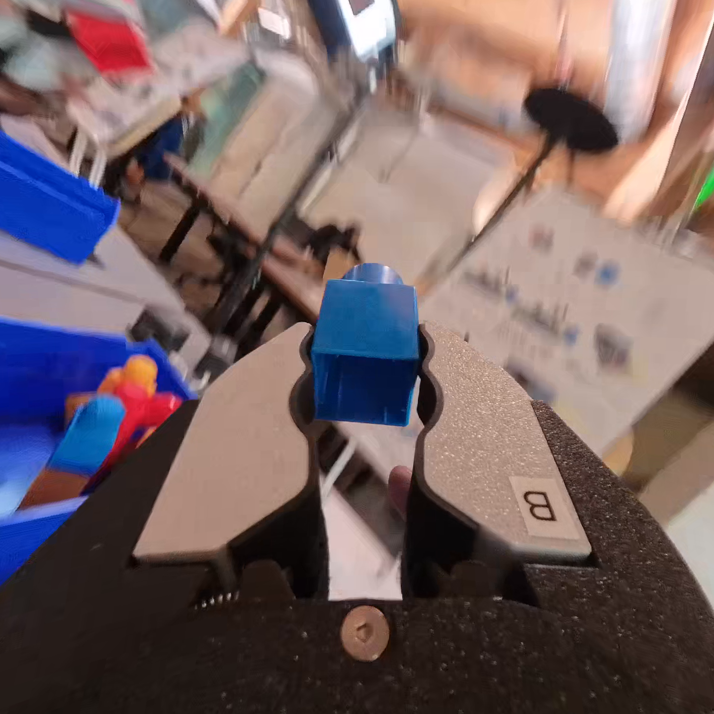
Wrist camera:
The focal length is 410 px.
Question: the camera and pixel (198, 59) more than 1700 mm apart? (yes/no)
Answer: no

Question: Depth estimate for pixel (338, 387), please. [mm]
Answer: 126 mm

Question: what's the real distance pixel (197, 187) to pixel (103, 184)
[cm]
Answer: 205.5 cm

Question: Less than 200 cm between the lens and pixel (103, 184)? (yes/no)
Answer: no

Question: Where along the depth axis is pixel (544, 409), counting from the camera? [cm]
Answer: 9.0 cm

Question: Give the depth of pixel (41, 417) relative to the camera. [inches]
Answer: 17.2 in

